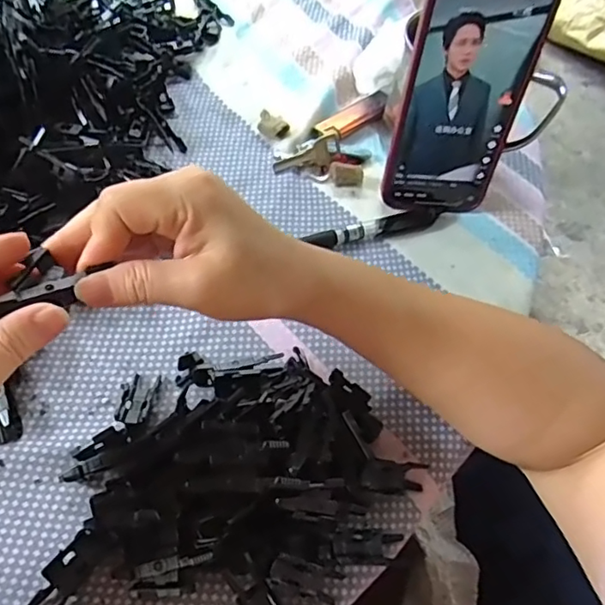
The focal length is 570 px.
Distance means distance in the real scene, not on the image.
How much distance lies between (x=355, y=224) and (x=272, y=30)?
0.26m

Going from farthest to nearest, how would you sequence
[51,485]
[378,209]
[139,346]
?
[378,209]
[139,346]
[51,485]

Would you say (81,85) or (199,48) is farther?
(199,48)

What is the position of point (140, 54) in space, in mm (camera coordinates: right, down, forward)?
(-135, -203, 475)

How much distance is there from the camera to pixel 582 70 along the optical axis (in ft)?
6.94

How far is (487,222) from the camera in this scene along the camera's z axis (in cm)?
44.9

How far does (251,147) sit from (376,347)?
0.778 feet

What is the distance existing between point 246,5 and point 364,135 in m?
0.21

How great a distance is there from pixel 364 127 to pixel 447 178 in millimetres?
99

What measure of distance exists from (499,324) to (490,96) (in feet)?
0.56

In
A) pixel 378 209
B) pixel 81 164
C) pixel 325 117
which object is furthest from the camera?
pixel 325 117

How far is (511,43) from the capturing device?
373 mm

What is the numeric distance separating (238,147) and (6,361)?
0.970 ft

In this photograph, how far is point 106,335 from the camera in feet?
1.16

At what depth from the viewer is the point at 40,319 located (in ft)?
0.74

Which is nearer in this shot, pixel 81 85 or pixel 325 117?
pixel 81 85

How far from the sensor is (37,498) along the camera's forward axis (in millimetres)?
291

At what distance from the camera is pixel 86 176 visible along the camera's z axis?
1.276 ft

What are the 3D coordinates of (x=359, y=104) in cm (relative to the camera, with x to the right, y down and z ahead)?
(4.6, -16.8, 50.8)

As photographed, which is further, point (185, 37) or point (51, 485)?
point (185, 37)

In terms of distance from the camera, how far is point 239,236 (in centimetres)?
24.9

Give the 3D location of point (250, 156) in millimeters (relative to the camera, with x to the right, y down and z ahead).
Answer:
(-43, -115, 463)

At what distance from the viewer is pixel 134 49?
489 millimetres
